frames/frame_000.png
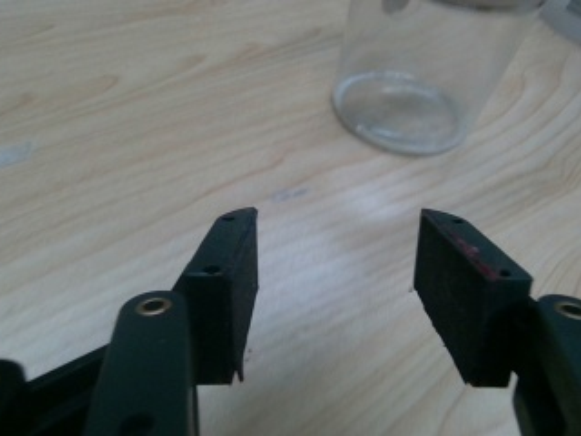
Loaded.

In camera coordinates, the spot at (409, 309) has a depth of 14.9 cm.
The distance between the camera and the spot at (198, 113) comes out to 20.4 cm.
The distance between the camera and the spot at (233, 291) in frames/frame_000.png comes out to 7.5 cm.
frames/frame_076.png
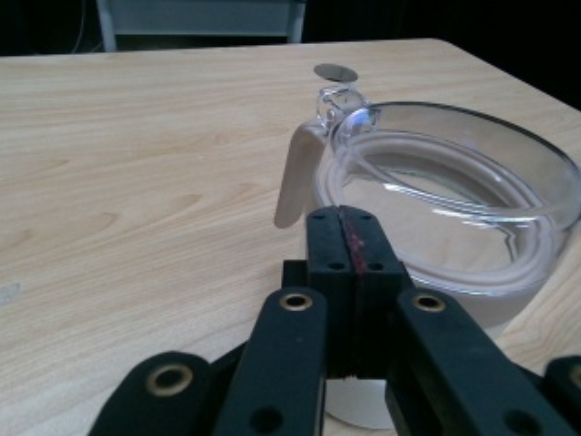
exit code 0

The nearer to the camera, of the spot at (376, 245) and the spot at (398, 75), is the spot at (376, 245).
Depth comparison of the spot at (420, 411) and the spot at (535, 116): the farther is the spot at (535, 116).
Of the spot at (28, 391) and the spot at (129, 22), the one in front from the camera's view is the spot at (28, 391).
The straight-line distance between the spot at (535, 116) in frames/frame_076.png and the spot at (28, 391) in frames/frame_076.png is 48.6 cm.
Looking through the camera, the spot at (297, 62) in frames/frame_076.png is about 43.8 cm away.
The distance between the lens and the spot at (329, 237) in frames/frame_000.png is 16.6 cm.
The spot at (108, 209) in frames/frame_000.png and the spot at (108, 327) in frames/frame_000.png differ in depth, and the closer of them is the spot at (108, 327) in frames/frame_000.png.
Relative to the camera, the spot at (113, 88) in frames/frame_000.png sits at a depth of 20.9 cm.
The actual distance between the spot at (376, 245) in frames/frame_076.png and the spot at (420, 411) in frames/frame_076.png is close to 3.5 cm.
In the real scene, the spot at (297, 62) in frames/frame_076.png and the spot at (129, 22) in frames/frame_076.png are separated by 124.3 cm, point to point.
